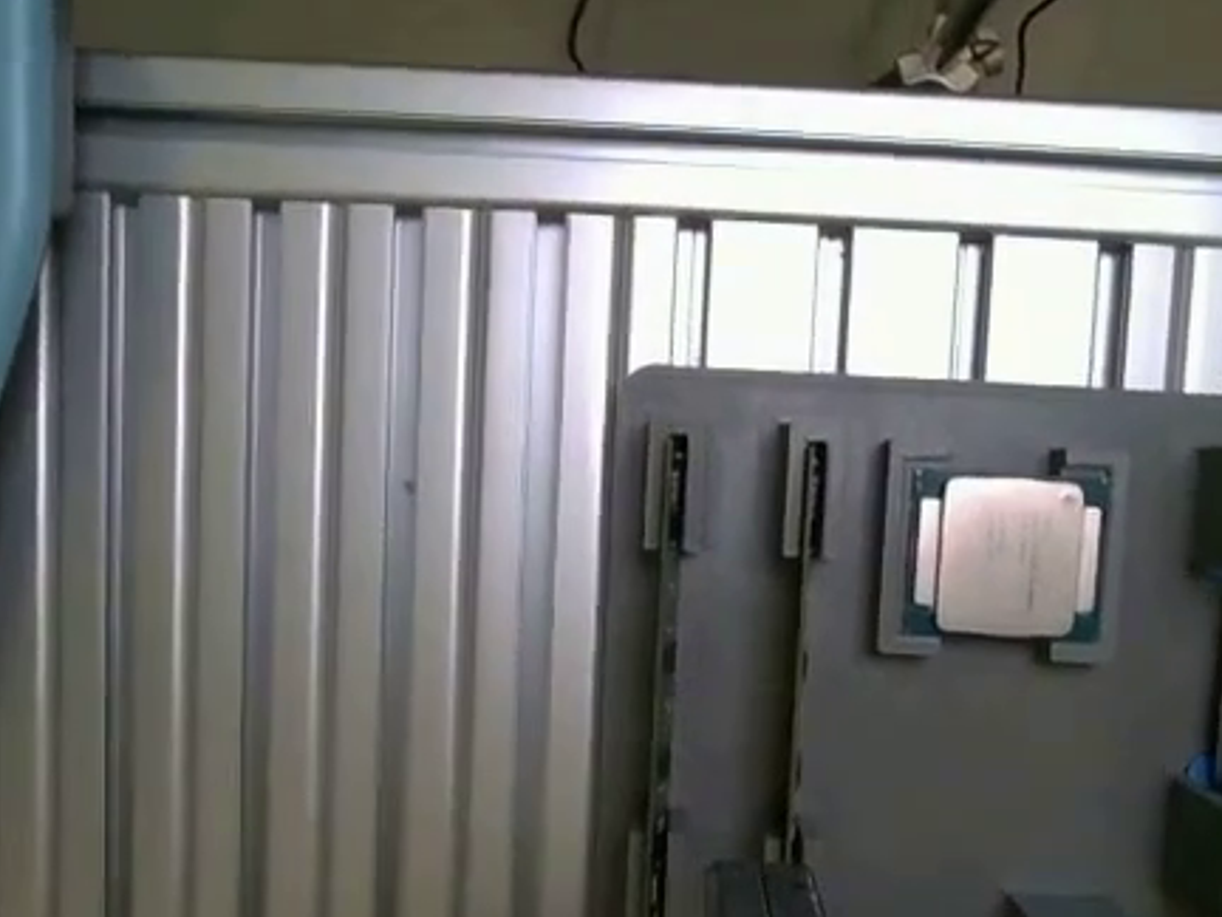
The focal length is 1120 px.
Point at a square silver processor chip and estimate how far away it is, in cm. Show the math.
Pixel: (1016, 567)
Opposite edges: (1012, 635), (1022, 479)
Apparent size = √((1022 − 1012)² + (635 − 479)²) = 156 px
True size ≈ 4.2 cm
Distance = focal length × true size ÷ apparent size = 1120 × 4.2 ÷ 156 = 30.2 cm
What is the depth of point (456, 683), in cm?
32.3
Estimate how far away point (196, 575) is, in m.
0.321
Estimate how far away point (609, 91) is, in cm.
30.9
